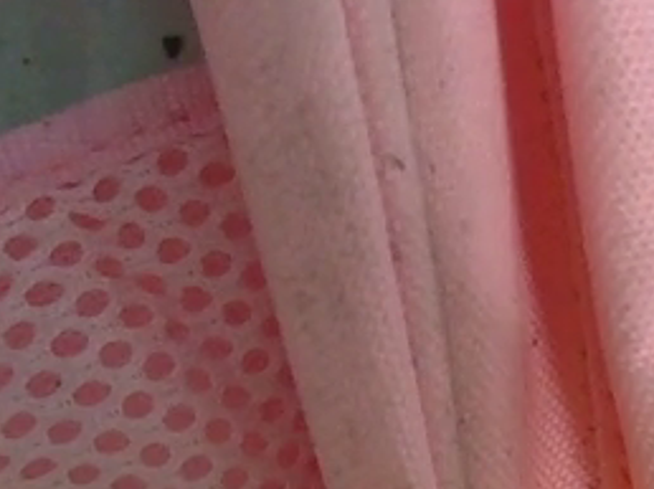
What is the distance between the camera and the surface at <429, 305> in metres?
roughly 0.081 m

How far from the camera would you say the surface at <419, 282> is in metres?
roughly 0.080 m

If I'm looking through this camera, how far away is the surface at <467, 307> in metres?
roughly 0.083 m

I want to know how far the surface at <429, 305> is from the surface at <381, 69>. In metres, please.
roughly 0.019 m

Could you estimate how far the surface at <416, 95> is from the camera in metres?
roughly 0.081 m

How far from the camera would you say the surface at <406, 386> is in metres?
roughly 0.079 m

